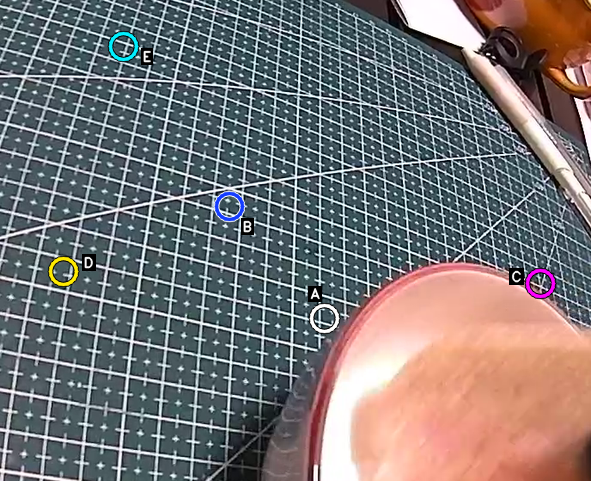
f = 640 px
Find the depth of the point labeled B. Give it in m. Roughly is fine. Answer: 0.21 metres
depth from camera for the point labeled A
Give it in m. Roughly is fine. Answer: 0.21 metres
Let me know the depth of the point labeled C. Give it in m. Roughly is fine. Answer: 0.29 metres
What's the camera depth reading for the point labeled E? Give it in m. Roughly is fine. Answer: 0.22 metres
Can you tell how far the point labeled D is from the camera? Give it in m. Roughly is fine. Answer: 0.17 metres
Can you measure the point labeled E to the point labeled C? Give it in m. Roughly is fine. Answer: 0.21 metres
